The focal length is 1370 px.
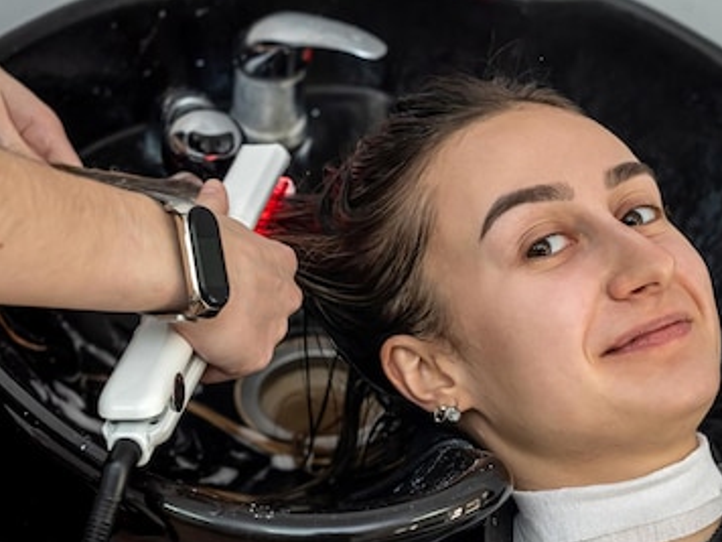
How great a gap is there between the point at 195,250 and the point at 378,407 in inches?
17.0

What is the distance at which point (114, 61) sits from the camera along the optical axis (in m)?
1.35

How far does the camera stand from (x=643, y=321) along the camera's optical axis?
39.2 inches

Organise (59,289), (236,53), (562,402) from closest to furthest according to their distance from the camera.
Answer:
(59,289) < (562,402) < (236,53)

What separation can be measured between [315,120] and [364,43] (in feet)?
0.46

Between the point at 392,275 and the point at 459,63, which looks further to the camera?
the point at 459,63

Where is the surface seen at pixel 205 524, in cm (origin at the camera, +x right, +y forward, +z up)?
(-10, 86, -16)

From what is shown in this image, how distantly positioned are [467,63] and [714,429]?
1.51ft

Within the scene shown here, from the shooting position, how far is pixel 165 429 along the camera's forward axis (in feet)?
2.94

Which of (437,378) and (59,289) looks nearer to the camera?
(59,289)

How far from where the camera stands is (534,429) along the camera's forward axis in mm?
1022

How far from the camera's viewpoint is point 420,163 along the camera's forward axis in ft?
3.64

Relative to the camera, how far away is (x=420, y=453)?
3.66 ft

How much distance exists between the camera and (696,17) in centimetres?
138

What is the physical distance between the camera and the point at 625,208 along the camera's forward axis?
1.07 metres

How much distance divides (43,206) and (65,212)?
0.05 ft

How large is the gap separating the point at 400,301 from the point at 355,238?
7 centimetres

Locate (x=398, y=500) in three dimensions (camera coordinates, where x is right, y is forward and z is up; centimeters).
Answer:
(2, 88, -15)

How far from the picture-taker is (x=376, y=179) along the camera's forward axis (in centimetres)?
114

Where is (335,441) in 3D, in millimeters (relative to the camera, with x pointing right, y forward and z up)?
(-24, 1276, -159)

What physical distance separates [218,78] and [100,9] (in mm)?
141

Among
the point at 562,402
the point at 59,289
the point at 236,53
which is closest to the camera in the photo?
the point at 59,289

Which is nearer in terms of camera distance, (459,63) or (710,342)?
(710,342)
